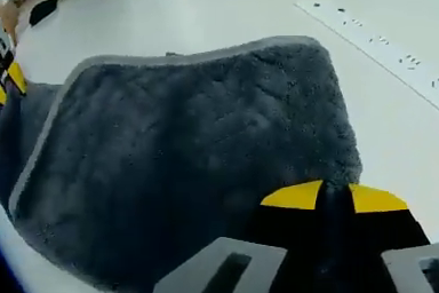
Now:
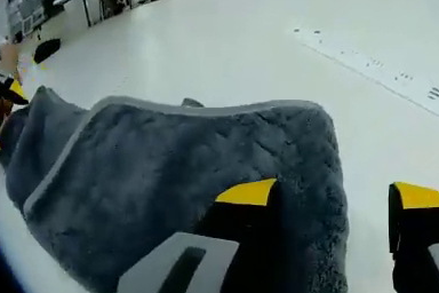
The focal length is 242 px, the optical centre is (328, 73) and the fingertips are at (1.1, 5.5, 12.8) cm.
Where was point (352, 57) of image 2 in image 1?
[381, 48]
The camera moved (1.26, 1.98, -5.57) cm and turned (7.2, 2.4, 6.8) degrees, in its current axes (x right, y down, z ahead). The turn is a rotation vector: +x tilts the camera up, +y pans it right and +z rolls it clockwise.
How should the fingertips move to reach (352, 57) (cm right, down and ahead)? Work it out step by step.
Same point in image 1: (381, 48)
Lens distortion: small
With the camera's turn undone = (381, 48) rotated by (-7.2, -2.4, -6.8) degrees = (369, 73)
Shift in x = 369 − 352 = 17 px
Pixels from centre = 369 − 328 = 41 px
Depth = (focal length × move right − pixels from centre × move ahead) ÷ shift = (242 × 1.26 − 41 × (-5.57)) ÷ 17 = (304.92 − (-228.37)) ÷ 17 = 533.29 ÷ 17 = 31.4 cm
Right of the camera = (x − centre x) × depth ÷ focal length = (352 − 328) × 31.4 ÷ 242 = 3.1 cm
Down from the camera = (y − centre y) × depth ÷ focal length = (57 − 73) × 31.4 ÷ 242 = -2.1 cm
Offset = (right, down, depth) − fingertips = (3.1, -2.1, 31.4) − (1.1, 5.5, 12.8) = (2.0, -7.6, 18.6) cm
Between the fingers? no
